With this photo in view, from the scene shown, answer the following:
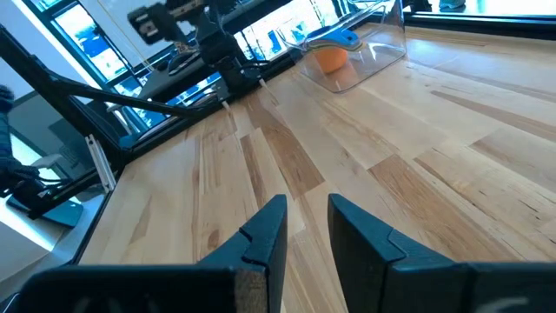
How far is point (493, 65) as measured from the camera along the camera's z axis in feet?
1.152

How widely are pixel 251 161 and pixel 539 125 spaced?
0.346m

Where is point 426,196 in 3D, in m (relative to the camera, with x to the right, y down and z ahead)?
(0.129, 0.034, 0.255)

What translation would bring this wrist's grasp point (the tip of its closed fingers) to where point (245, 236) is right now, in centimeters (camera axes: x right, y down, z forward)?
(-2.0, 0.1, -3.9)

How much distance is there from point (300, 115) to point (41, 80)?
0.567 metres

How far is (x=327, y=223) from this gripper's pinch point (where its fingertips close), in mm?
184

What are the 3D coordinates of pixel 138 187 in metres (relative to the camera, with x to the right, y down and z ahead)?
(-0.302, 0.060, 0.579)

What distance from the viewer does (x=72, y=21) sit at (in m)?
2.898

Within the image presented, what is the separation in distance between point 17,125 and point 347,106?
86.23 inches

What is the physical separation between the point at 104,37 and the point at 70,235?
6.832 ft

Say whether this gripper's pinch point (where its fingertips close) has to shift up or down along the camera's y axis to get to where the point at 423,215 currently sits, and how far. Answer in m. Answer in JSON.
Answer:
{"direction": "down", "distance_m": 0.030}

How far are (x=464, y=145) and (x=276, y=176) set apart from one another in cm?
22.1

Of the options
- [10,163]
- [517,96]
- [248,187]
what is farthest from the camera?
[10,163]

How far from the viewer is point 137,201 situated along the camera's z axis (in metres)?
0.529

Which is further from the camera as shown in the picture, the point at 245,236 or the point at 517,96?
the point at 517,96

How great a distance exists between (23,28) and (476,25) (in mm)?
3716

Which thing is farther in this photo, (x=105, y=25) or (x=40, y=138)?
(x=105, y=25)

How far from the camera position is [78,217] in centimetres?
297.0

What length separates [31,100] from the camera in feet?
5.777

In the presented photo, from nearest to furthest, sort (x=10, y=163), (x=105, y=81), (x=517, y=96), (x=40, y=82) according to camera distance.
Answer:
(x=517, y=96) < (x=40, y=82) < (x=10, y=163) < (x=105, y=81)

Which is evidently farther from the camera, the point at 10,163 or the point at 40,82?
the point at 10,163

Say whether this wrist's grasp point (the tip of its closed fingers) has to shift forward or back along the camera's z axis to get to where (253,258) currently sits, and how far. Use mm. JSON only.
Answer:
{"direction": "back", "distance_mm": 50}

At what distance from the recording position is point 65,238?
2.721 meters

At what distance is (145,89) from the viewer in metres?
1.146

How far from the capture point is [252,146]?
484 millimetres

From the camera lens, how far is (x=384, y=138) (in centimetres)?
34.2

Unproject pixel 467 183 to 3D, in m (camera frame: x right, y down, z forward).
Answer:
(0.161, 0.022, 0.245)
